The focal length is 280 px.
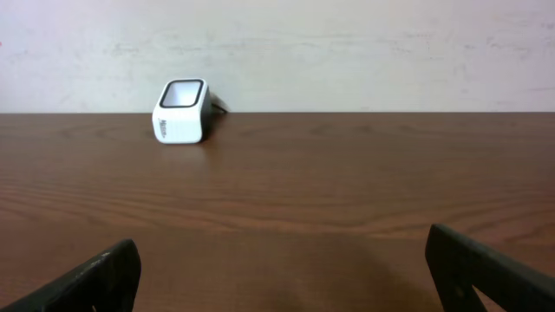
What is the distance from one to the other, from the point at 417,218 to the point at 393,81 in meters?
0.322

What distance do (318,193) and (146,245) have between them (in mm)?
217

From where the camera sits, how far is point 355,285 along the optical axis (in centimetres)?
26.1

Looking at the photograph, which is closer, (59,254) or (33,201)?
(59,254)

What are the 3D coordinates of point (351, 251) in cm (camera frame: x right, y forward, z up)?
(8.0, 29.3, -10.1)

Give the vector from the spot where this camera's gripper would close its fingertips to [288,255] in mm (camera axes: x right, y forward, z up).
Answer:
(14, 198, -70)

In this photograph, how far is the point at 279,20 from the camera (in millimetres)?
517

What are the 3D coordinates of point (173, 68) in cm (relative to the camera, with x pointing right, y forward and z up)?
(-21.2, 58.7, 18.0)

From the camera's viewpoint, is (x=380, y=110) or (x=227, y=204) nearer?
(x=227, y=204)

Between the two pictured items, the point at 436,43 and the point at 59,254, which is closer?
the point at 59,254

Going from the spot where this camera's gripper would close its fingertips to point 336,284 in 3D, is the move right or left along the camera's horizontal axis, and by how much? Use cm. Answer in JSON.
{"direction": "right", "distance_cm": 5.7}

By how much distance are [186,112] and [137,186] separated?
150 millimetres

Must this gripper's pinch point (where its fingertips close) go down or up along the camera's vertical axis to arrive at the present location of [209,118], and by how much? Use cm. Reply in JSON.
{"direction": "up", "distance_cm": 10.6}

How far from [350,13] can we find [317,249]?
41.6cm

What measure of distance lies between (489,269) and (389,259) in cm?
23.9

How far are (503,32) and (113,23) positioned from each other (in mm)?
727

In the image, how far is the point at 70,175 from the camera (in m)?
0.438

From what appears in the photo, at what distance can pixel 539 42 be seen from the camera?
494 millimetres

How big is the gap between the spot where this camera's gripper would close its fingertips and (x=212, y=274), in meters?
0.209

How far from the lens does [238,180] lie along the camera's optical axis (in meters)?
0.408

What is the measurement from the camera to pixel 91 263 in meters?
0.073

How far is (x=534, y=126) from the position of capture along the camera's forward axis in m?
0.515

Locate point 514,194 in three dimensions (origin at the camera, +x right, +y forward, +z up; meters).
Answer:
(0.309, 0.359, -0.051)

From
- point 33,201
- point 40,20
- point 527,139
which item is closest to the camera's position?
point 33,201

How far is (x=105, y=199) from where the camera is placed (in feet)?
1.260

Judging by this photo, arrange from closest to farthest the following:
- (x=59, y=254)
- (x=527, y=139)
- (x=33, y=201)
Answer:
(x=59, y=254)
(x=33, y=201)
(x=527, y=139)

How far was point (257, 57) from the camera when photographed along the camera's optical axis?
0.557 meters
